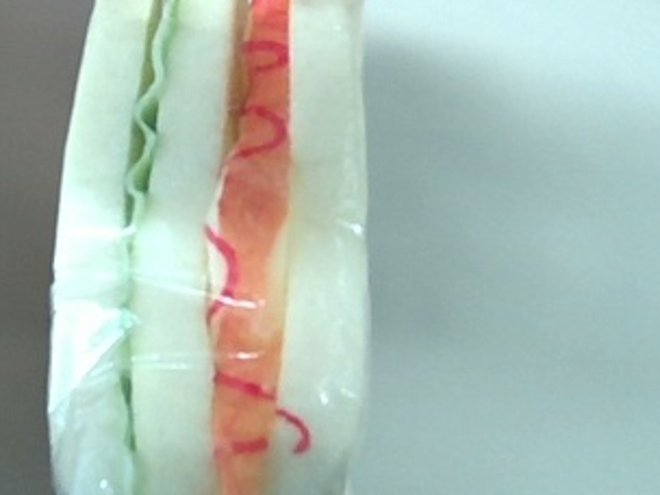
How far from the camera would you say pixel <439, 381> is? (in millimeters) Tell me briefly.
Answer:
Around 338 mm.
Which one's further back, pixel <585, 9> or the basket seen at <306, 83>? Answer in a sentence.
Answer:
I can't tell, because I don't see any basket.
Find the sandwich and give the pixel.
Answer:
<211, 311>
